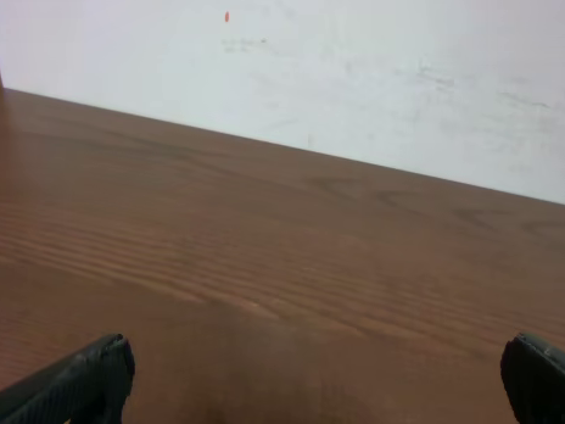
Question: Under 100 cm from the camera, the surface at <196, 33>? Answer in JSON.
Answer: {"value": true}

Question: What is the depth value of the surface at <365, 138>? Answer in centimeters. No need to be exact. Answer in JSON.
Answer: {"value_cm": 59}

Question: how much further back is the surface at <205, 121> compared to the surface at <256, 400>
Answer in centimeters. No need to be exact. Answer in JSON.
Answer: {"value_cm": 37}

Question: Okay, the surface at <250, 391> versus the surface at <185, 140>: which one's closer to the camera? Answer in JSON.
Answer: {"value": "surface at <250, 391>"}

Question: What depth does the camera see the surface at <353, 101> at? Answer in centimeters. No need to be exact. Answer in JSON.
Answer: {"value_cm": 57}

